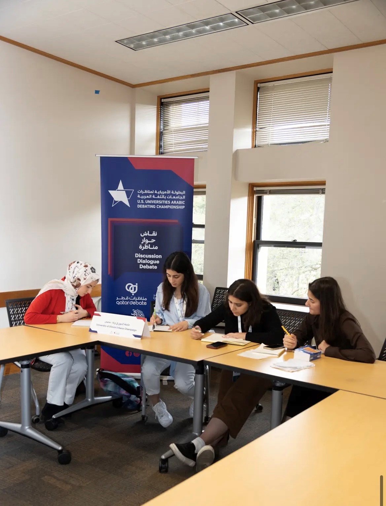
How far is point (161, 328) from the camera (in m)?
3.516
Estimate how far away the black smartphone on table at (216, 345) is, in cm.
302.5
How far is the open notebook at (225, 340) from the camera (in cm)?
318.8
